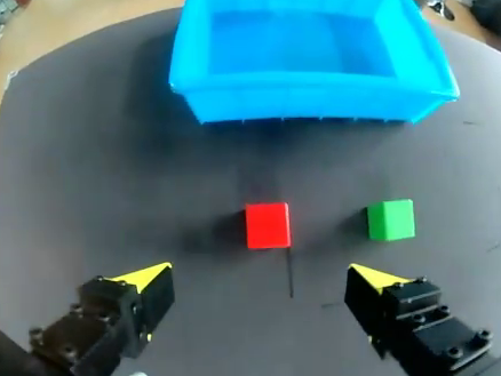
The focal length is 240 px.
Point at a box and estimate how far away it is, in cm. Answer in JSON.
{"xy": [305, 102], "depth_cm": 17.6}
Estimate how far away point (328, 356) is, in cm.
16.6
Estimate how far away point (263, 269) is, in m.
0.18
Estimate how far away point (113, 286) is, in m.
0.07
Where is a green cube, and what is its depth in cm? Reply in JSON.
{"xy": [391, 220], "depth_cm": 16.2}
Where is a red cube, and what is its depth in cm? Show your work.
Pixel: (269, 226)
Edges: (266, 202), (268, 248)
Size in the image = sqrt((268 - 266)^2 + (248 - 202)^2) = 46 px
Real size: about 3.2 cm
Depth = focal length * real size / size in the image = 240 * 3.2 / 46 = 16.7 cm
